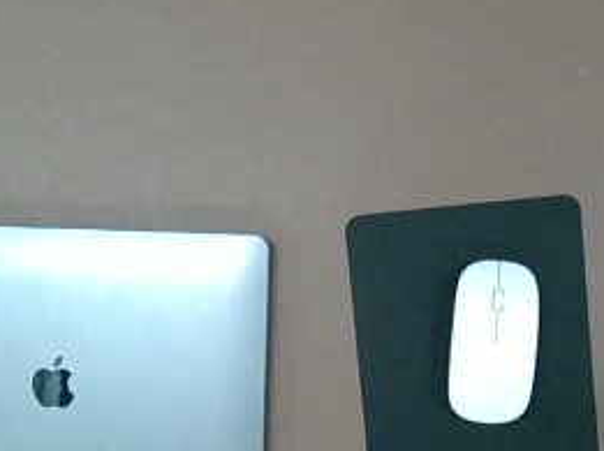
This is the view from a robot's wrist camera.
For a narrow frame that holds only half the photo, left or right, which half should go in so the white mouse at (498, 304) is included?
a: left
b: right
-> b
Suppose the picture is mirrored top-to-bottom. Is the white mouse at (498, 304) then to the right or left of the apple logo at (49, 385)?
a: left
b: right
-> b
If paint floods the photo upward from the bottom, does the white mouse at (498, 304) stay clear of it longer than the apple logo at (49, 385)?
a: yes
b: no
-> a
